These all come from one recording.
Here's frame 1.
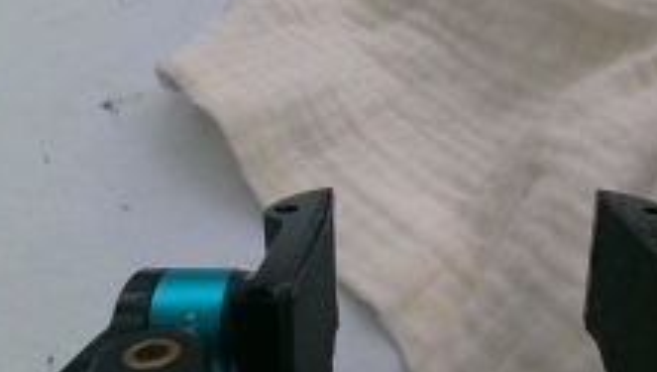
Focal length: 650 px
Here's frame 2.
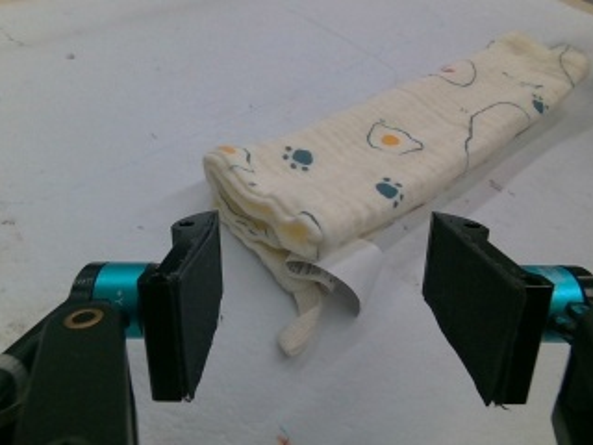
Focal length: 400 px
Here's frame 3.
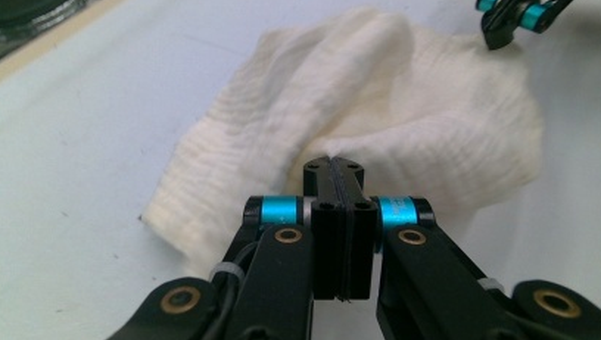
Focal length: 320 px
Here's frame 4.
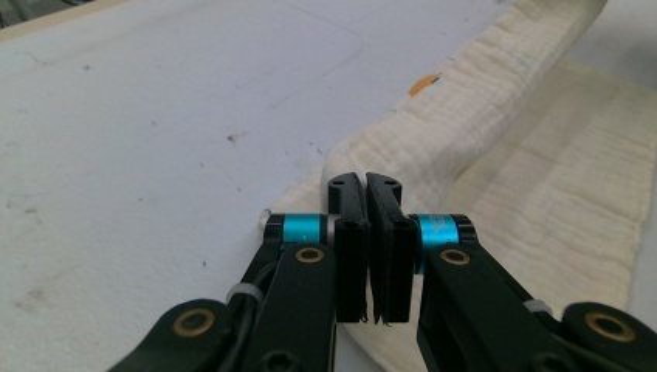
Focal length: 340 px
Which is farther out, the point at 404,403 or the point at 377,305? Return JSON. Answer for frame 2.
{"answer": "point at 377,305"}
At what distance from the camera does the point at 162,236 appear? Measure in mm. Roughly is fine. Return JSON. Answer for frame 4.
{"answer_mm": 175}
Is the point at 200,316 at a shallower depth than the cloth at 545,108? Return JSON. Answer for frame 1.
{"answer": true}
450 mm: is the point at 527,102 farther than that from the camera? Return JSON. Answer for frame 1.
{"answer": false}
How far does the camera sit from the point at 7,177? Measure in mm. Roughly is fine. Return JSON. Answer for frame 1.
{"answer_mm": 200}
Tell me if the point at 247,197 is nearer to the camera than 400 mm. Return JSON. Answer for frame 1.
{"answer": true}
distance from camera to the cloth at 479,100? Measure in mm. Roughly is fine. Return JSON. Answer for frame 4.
{"answer_mm": 184}
